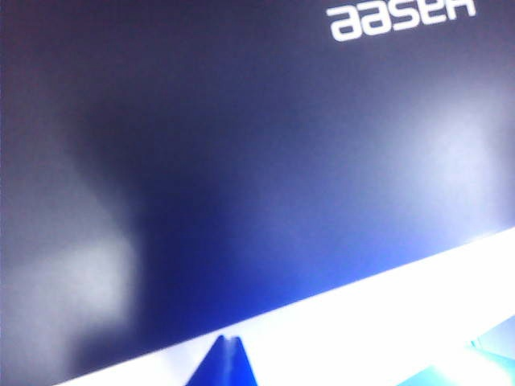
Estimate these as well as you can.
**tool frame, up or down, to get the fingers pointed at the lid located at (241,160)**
up

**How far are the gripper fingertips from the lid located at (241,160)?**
1.8 in

